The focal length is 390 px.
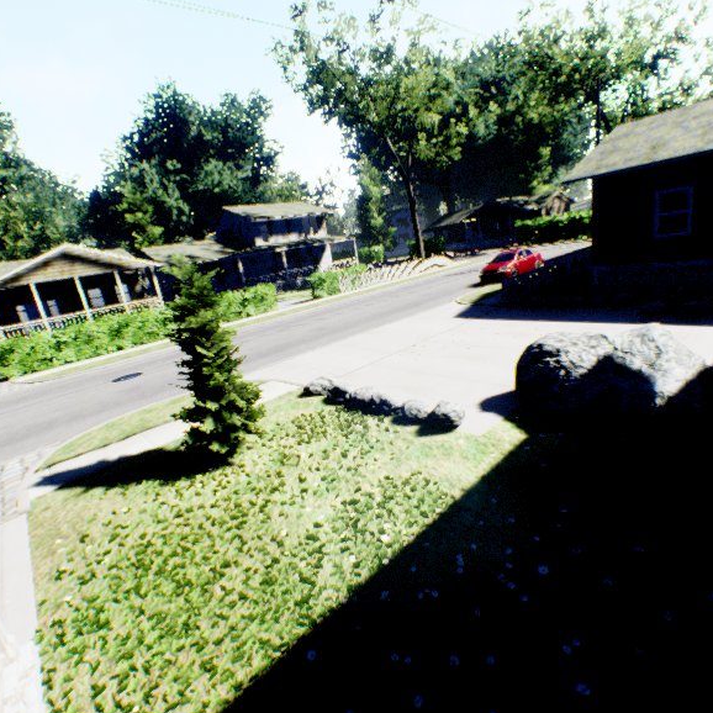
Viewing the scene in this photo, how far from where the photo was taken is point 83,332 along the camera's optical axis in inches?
798

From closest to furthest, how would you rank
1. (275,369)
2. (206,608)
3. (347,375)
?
(206,608), (347,375), (275,369)

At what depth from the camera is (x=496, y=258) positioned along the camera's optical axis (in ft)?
77.9

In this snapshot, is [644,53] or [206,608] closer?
[206,608]

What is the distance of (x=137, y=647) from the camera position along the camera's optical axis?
3944 millimetres

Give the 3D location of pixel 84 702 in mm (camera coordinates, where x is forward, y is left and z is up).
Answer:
(3510, 2379, -3033)

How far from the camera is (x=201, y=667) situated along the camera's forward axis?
11.8ft

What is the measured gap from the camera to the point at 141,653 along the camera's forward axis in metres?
3.85

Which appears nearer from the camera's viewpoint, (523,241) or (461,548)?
(461,548)

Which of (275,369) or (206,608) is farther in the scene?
(275,369)

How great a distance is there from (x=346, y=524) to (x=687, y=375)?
574 centimetres

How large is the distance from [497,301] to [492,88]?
225 feet

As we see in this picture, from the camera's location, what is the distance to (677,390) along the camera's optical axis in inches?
231

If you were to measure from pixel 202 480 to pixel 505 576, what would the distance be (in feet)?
16.2

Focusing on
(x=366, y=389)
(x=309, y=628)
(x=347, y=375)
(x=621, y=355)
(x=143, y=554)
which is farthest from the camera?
(x=347, y=375)

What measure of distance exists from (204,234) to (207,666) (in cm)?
7107

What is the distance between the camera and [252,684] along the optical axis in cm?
341

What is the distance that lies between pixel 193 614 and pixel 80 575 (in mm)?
1953

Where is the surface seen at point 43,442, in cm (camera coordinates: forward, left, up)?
(995, 777, -214)

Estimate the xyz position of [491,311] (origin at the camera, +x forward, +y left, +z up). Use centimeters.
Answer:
(1599, -552, 183)

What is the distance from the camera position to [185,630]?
401 cm

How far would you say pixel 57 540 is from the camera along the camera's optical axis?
580 cm

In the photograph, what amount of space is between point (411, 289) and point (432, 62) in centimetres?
2727
